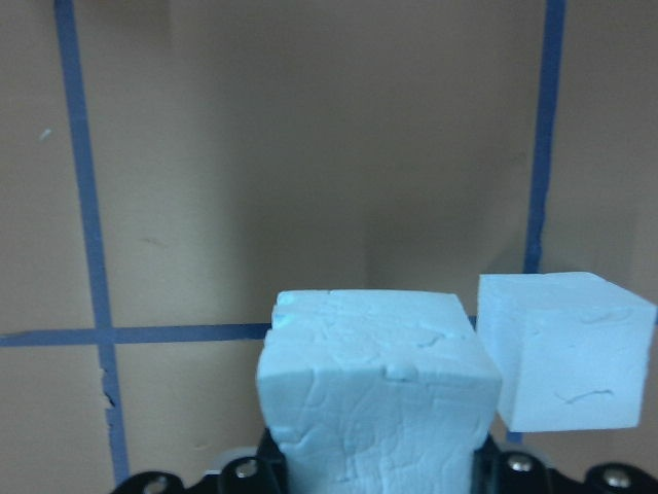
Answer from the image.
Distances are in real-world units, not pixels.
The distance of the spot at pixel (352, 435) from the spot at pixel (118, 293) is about 192 millimeters.
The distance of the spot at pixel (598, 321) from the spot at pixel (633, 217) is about 84 millimeters.
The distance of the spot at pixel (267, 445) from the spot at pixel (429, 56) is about 200 millimeters.
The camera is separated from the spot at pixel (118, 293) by 267 millimeters.
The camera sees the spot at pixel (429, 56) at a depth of 240 millimeters.
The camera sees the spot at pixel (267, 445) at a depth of 122 millimeters.
